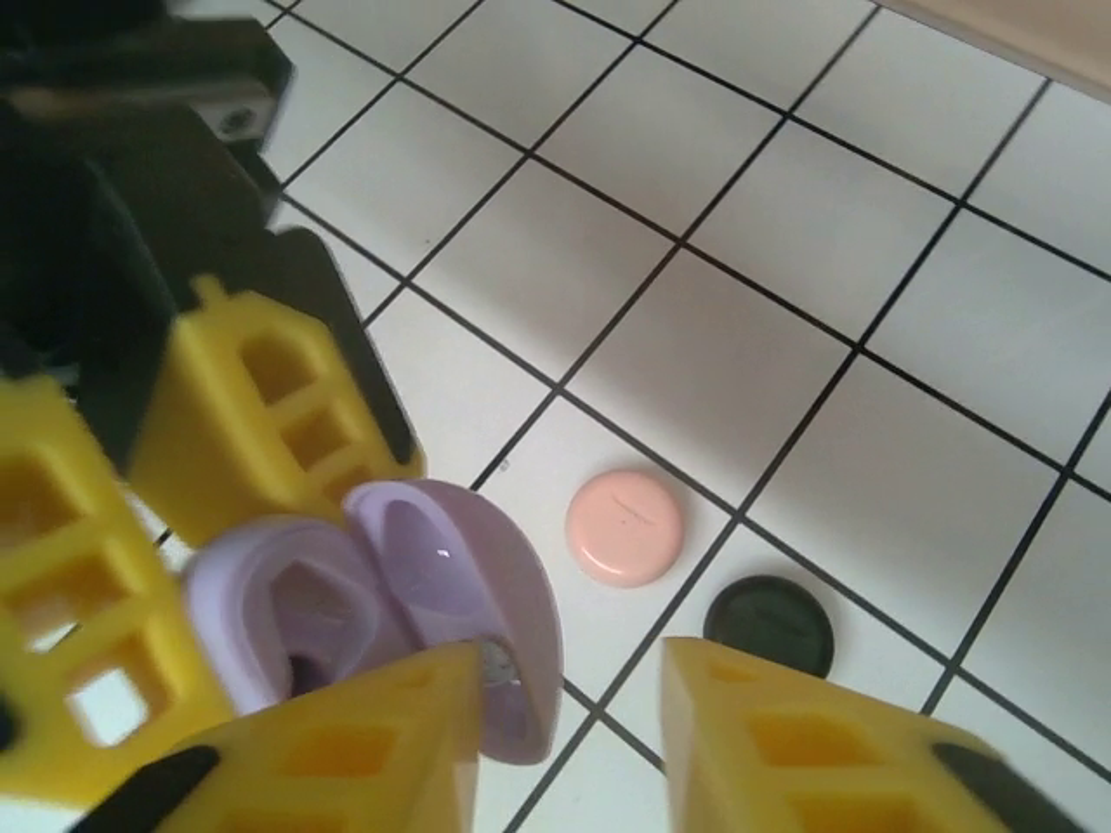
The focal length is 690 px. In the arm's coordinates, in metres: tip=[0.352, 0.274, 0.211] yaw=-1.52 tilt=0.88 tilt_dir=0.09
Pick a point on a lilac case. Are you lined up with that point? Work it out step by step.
Lilac case: pixel (302, 603)
Where the gripper would land, going straight down: (570, 676)
Offset right in the image ≈ -0.035 m
Offset up in the image ≈ 0.009 m
Image right, in the arm's axes = (cos(yaw), sin(yaw)) = (cos(-1.52), sin(-1.52)) = (0.051, -0.999)
Image up, in the arm's axes = (-sin(yaw), cos(yaw)) = (0.999, 0.051)
Move = offset right * image right + offset up * image up = -0.035 * (0.051, -0.999) + 0.009 * (0.999, 0.051) = (0.007, 0.035) m
New position = tip + move = (0.352, 0.274) + (0.007, 0.035) = (0.359, 0.309) m
Length of the move = sqrt(0.007^2 + 0.035^2) = 0.036 m
Lined up (within 0.02 m)? 0.036 >= 0.02, so no
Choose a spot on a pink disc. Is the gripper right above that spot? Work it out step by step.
Pink disc: pixel (622, 516)
Where the gripper would land, going straight down: (570, 676)
Offset right in the image ≈ 0.013 m
Offset up in the image ≈ 0.071 m
Image right, in the arm's axes = (cos(yaw), sin(yaw)) = (cos(-1.52), sin(-1.52)) = (0.051, -0.999)
Image up, in the arm's axes = (-sin(yaw), cos(yaw)) = (0.999, 0.051)
Move = offset right * image right + offset up * image up = 0.013 * (0.051, -0.999) + 0.071 * (0.999, 0.051) = (0.072, -0.009) m
New position = tip + move = (0.352, 0.274) + (0.072, -0.009) = (0.424, 0.265) m
Length of the move = sqrt(0.072^2 + (-0.009)^2) = 0.073 m
Lined up (within 0.02 m)? 0.073 >= 0.02, so no
